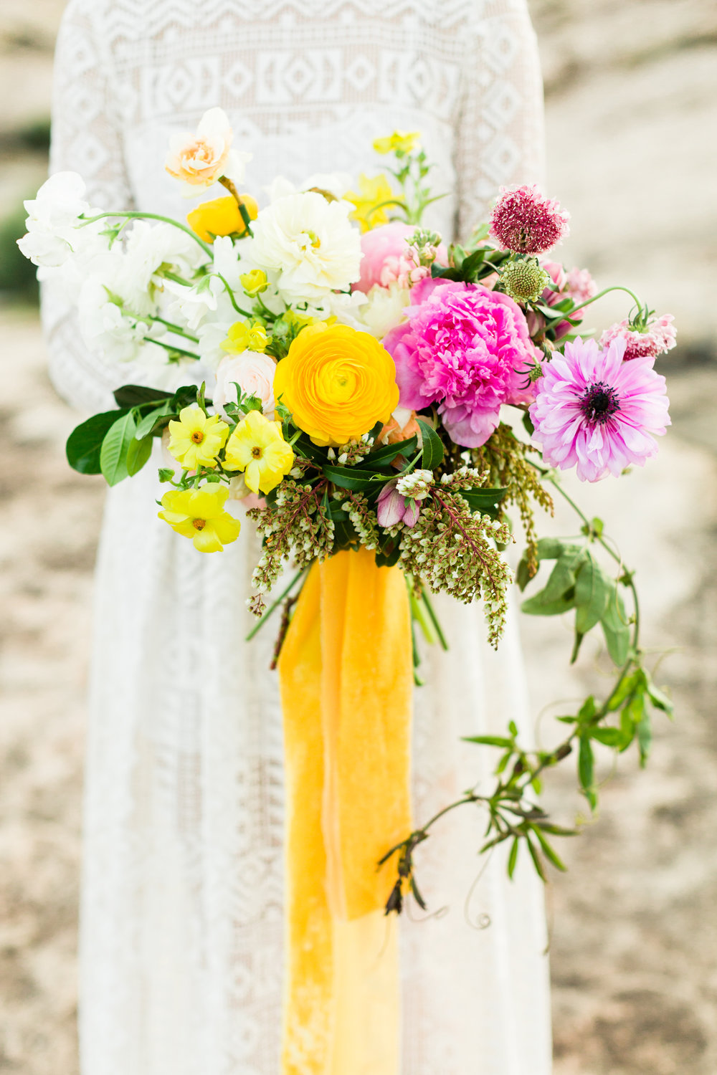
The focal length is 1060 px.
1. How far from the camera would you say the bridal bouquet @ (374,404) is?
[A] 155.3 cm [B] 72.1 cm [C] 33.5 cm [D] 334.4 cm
B
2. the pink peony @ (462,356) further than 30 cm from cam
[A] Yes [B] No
A
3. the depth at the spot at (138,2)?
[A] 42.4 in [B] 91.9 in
A
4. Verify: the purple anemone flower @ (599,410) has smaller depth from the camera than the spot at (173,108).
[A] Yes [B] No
A
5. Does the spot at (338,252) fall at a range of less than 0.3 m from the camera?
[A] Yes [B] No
B
